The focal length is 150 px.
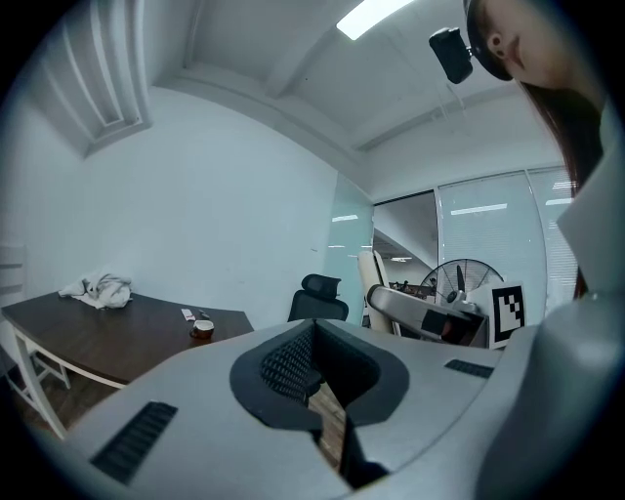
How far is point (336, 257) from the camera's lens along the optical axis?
184.1 cm

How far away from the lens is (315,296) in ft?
3.980

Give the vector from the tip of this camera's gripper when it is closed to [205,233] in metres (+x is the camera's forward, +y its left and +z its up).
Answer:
(0.903, 0.875, 0.174)

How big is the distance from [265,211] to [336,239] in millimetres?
935

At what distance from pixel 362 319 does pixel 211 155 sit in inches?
110.19

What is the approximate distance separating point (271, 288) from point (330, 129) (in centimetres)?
269.1

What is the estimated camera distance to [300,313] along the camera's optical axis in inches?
48.99

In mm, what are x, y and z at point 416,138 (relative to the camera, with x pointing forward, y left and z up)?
(1958, -1820, 1992)

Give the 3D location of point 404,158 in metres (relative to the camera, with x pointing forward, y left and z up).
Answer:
(2.106, -1.569, 1.581)

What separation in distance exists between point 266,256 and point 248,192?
608 millimetres

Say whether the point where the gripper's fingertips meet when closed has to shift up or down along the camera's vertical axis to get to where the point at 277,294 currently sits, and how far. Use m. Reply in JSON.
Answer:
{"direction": "down", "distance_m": 0.387}

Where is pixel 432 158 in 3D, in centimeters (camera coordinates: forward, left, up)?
(173.2, -183.5, 141.8)

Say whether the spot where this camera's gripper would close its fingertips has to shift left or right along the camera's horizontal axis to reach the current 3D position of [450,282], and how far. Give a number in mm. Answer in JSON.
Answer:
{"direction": "right", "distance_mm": 1208}

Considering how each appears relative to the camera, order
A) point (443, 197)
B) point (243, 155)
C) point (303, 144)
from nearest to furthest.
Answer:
point (243, 155) → point (443, 197) → point (303, 144)

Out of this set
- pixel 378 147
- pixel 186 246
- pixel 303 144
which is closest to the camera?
pixel 186 246

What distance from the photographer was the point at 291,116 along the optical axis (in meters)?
1.732

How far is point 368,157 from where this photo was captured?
2.700m

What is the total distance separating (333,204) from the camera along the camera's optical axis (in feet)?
6.134

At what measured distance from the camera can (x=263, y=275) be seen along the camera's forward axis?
1293mm

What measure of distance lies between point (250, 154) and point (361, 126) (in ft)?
7.444

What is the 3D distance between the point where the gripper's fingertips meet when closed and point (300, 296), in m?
1.282

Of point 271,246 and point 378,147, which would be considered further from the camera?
point 378,147

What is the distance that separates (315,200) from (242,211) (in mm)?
851

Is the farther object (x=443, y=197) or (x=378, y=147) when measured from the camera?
(x=378, y=147)

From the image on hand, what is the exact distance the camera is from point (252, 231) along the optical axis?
1.249 metres

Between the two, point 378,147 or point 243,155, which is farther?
point 378,147

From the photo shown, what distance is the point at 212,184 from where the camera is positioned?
3.414 ft
